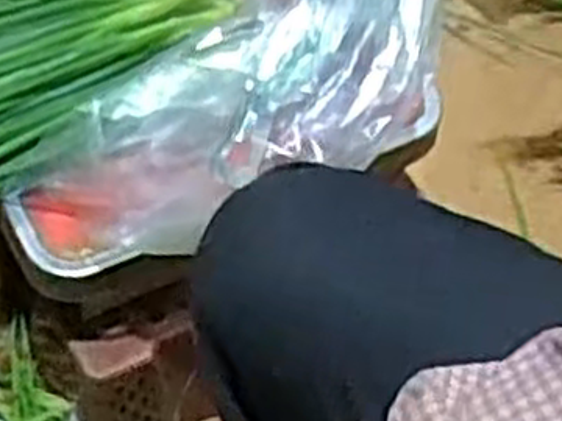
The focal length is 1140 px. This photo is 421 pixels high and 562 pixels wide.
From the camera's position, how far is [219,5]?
734 mm

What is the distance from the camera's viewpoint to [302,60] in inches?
24.18

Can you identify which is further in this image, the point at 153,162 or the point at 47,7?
the point at 47,7

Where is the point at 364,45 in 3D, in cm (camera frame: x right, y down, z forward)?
(4.5, -9.0, 62.7)

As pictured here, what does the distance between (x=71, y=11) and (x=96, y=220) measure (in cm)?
14.4

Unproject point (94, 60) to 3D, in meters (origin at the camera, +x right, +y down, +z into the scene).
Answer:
(-0.118, -0.095, 0.709)

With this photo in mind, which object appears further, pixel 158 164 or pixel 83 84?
pixel 83 84

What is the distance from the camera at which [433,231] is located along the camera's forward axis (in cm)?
53.2

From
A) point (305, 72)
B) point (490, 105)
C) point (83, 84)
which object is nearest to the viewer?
point (305, 72)

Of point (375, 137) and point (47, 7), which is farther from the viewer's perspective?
point (47, 7)

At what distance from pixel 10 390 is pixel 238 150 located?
32.7 centimetres

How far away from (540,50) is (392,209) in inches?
24.96

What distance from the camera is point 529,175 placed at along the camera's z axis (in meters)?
1.032

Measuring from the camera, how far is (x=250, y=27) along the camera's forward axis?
0.642 m

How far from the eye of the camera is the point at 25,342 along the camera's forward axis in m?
0.826

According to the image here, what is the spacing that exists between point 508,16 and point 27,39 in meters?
0.576

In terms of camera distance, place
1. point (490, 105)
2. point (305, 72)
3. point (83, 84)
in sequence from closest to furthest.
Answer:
point (305, 72) → point (83, 84) → point (490, 105)

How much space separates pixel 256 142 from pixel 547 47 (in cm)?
58.2

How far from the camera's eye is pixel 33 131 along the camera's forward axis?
69.3 centimetres

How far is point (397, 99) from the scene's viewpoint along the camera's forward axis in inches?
24.58

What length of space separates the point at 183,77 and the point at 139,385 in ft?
0.761

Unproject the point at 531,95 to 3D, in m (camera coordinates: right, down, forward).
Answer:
(0.230, -0.107, 1.087)

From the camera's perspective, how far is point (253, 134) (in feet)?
2.006
